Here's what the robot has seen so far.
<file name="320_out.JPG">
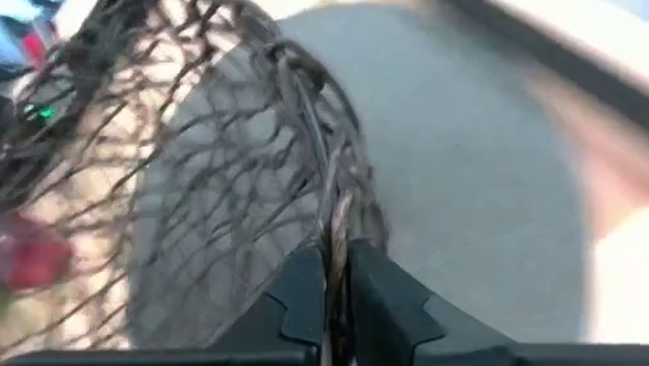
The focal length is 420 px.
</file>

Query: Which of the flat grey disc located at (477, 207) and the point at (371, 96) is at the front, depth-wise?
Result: The flat grey disc located at (477, 207).
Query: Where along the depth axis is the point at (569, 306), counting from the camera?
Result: Roughly 8.7 in.
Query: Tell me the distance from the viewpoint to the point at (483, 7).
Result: Roughly 10.5 in.
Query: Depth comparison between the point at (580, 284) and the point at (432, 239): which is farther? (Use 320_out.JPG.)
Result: The point at (432, 239).
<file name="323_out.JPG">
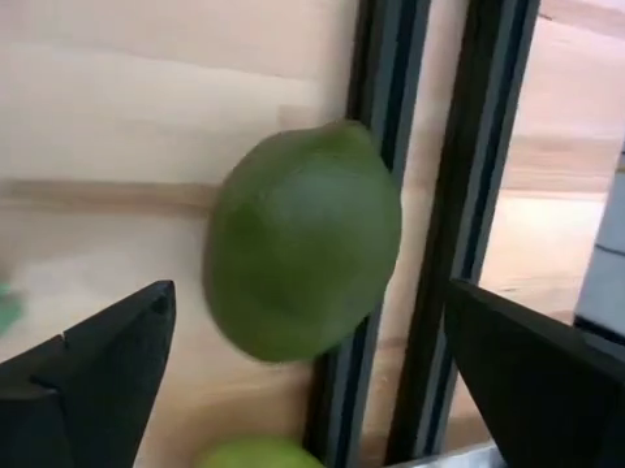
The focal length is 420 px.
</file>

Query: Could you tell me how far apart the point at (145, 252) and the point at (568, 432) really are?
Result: Roughly 5.6 in.
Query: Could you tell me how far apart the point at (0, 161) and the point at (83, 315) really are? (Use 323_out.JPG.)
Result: Roughly 2.5 in.
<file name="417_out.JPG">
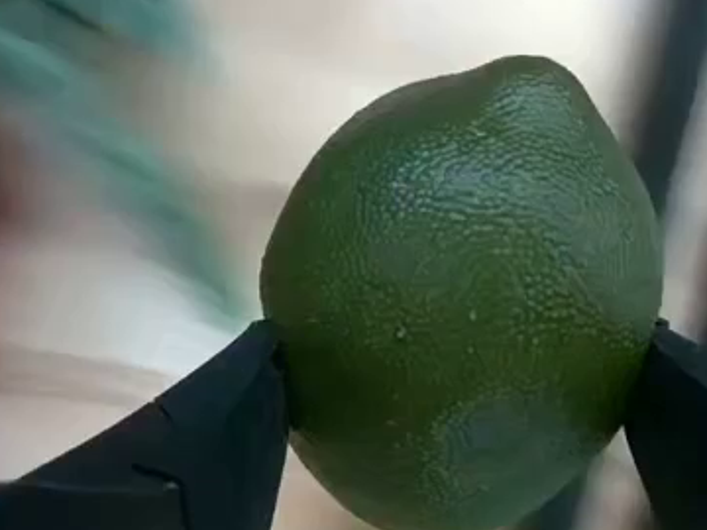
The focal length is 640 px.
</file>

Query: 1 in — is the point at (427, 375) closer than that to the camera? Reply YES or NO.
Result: NO.
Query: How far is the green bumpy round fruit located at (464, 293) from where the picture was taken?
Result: Roughly 3.2 in.
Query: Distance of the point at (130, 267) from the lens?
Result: Roughly 9.6 in.
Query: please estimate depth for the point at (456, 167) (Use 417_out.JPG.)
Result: Roughly 3.2 in.
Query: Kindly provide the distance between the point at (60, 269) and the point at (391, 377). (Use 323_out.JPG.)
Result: Roughly 6.5 in.
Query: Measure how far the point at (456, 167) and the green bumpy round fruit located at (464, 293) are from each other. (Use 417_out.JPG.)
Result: Roughly 0.6 in.
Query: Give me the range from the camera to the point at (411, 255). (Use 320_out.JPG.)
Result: Roughly 10.4 in.
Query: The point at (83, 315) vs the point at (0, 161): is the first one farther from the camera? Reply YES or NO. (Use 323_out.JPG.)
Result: YES.
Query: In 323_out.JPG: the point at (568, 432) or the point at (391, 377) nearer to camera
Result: The point at (568, 432).
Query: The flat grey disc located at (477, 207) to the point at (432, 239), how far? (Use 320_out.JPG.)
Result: Roughly 1.3 in.
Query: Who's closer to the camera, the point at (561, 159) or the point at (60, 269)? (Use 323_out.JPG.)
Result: The point at (60, 269).
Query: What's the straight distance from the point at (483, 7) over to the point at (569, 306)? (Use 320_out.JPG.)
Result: Roughly 7.0 in.
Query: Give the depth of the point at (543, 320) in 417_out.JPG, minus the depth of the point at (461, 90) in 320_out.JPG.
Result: -7.5 in.
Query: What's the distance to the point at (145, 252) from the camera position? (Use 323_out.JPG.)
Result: Roughly 6.4 in.
